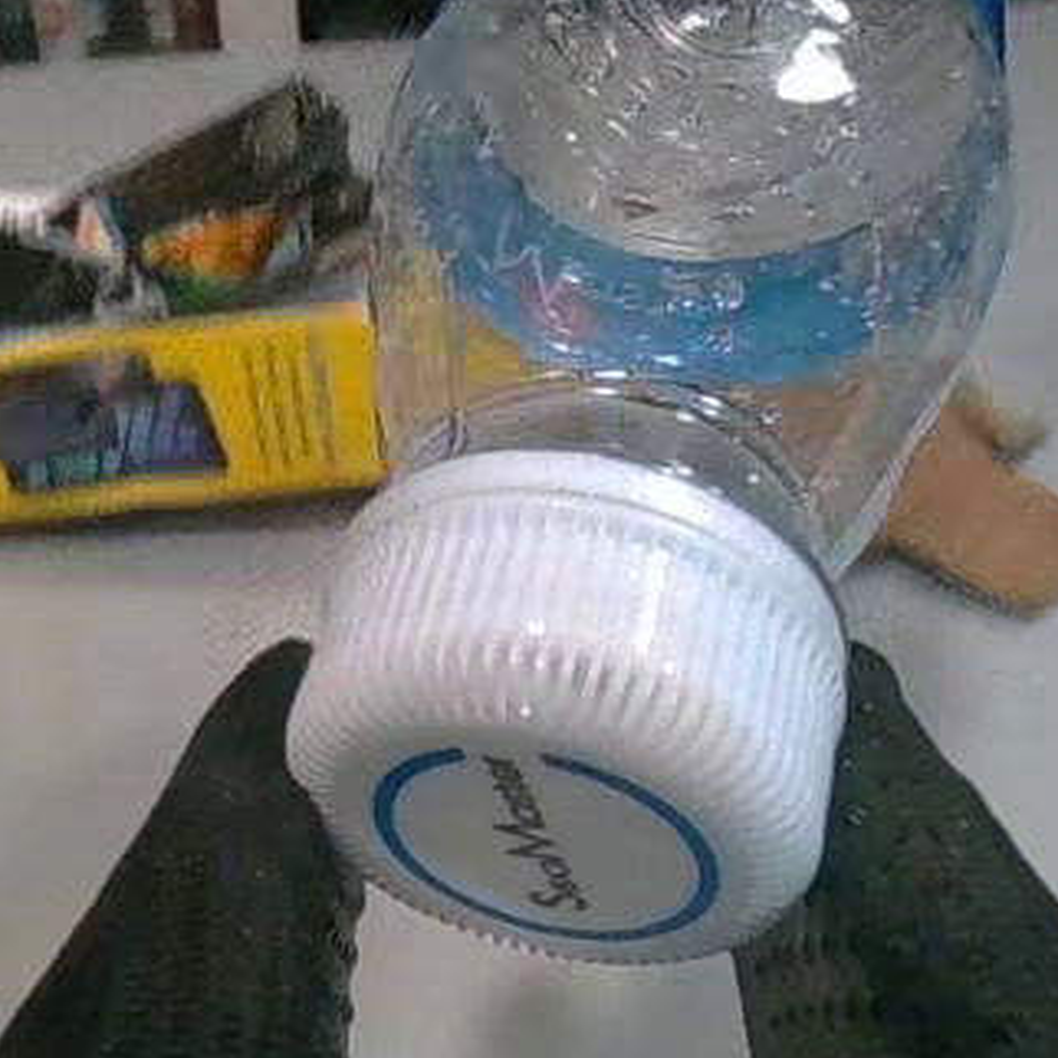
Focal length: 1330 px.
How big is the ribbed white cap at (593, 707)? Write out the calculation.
True size ≈ 2.8 cm
Edge pixels: (322, 631), (828, 774)
Size in the image = √((828 − 322)² + (774 − 631)²) = 526 px
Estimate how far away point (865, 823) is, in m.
0.070
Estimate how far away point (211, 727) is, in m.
0.084
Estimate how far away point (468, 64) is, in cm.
10.8
